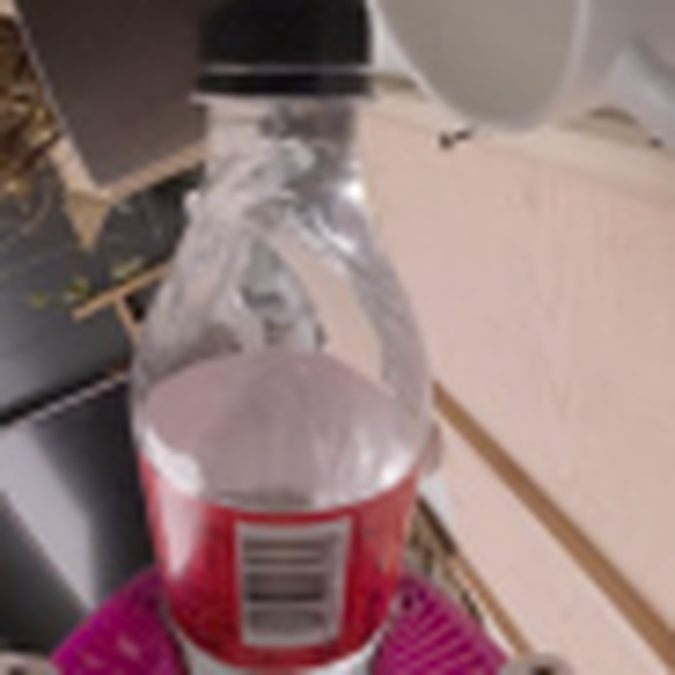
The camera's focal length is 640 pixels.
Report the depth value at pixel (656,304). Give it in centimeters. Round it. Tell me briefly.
The camera sees pixel (656,304) at a depth of 23 cm.
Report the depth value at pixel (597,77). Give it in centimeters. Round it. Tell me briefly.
The camera sees pixel (597,77) at a depth of 11 cm.
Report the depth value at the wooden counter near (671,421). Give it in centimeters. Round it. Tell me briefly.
The camera sees the wooden counter near (671,421) at a depth of 25 cm.
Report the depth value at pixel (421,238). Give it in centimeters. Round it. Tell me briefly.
The camera sees pixel (421,238) at a depth of 44 cm.
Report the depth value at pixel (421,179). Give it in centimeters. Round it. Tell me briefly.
The camera sees pixel (421,179) at a depth of 40 cm.
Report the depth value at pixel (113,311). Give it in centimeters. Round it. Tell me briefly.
The camera sees pixel (113,311) at a depth of 252 cm.
